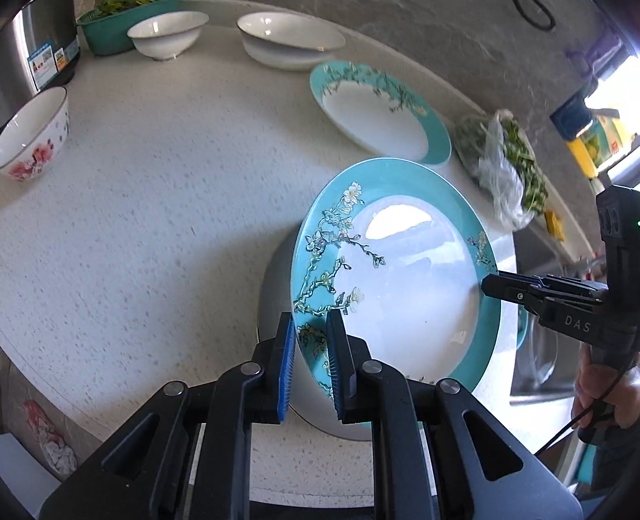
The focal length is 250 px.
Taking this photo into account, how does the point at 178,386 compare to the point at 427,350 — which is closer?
the point at 178,386

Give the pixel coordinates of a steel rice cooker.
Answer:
(27, 53)

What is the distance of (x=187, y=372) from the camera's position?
14.4cm

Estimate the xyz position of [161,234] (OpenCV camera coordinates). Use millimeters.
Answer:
(-124, -19, 169)

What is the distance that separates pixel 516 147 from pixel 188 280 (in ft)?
1.48

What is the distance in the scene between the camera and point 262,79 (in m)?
0.26

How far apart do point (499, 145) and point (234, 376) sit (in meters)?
0.41

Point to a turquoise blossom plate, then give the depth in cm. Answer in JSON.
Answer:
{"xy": [401, 274], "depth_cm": 15.9}

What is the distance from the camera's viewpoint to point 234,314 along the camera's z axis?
16.7 cm

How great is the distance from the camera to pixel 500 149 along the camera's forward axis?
0.890ft

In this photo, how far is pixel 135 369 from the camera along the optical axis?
0.13m

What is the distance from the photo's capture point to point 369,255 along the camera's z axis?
0.15m

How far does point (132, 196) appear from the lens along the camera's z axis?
16.8 centimetres

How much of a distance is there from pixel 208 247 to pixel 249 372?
130 mm

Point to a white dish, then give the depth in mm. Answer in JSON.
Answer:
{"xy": [278, 279], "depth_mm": 187}

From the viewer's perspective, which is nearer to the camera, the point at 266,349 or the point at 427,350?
the point at 266,349

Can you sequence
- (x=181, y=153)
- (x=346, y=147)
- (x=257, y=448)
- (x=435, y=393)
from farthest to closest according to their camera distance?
(x=346, y=147) > (x=181, y=153) > (x=257, y=448) > (x=435, y=393)

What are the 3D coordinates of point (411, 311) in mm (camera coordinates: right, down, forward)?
(59, 33, 154)

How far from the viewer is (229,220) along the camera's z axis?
18.9 cm

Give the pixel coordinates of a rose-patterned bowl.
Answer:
[28,135]

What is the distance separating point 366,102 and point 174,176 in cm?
26.1
